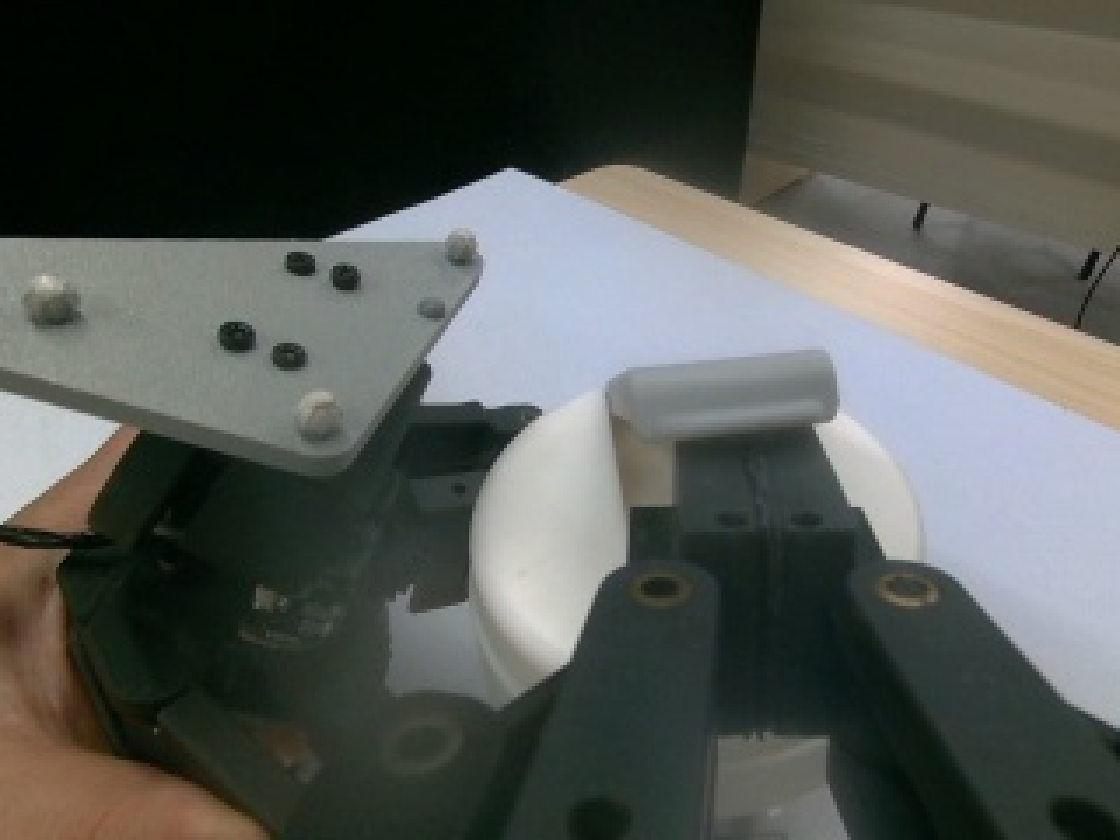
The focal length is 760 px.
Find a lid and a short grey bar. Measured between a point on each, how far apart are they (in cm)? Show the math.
Lid: at (540, 509), depth ≈ 13.0 cm
Short grey bar: at (722, 397), depth ≈ 9.7 cm
Offset in the image plane ≈ 3.4 cm
Depth offset = 13.0 - 9.7 = 3.3 cm
Straight-line distance = sqrt(offset in the image plane^2 + depth offset^2) = sqrt(3.4^2 + 3.3^2) = 4.7 cm
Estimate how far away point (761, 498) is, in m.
0.085
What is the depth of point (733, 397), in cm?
9.7
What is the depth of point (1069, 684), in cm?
22.8
